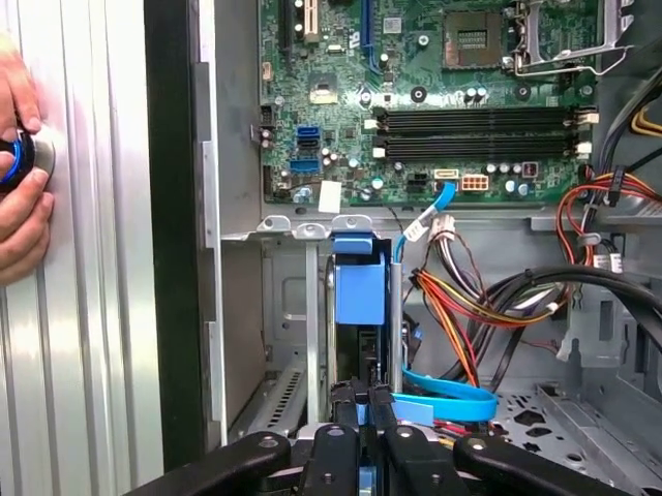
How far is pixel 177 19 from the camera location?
0.533 ft

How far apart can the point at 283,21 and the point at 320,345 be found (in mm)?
249

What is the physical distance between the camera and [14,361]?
377 millimetres

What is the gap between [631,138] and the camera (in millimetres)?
302

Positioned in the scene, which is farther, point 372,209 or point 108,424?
point 108,424

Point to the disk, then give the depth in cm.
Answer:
(363,296), 18.0 cm

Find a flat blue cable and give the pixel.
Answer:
(446, 403)

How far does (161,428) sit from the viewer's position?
0.176 meters

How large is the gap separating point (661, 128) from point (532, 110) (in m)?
0.078

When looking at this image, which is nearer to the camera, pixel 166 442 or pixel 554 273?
pixel 166 442

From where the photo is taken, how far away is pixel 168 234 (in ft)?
0.555

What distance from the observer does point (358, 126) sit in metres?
0.312

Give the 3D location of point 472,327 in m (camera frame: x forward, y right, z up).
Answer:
(0.279, 0.096, -0.051)

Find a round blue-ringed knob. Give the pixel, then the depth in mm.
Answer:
[16, 161], 330 mm

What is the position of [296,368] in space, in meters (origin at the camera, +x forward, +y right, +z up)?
(0.339, -0.029, -0.096)

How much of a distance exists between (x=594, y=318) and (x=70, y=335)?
42.4 centimetres

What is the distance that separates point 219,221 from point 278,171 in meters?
0.156

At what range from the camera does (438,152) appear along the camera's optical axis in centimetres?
30.2

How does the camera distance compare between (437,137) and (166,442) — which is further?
(437,137)

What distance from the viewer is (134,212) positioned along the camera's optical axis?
0.354 metres
